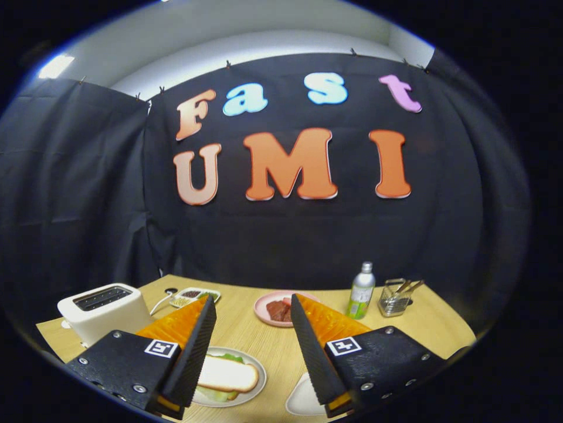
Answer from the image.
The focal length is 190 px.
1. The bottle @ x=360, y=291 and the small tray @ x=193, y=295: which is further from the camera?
small tray
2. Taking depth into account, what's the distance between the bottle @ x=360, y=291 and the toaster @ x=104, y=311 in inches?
22.3
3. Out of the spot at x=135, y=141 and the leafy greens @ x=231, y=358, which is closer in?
leafy greens @ x=231, y=358
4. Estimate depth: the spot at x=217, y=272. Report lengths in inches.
35.5
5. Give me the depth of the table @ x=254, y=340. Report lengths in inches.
14.4
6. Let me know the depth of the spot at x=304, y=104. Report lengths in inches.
28.9
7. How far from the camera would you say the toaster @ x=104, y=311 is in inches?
7.5
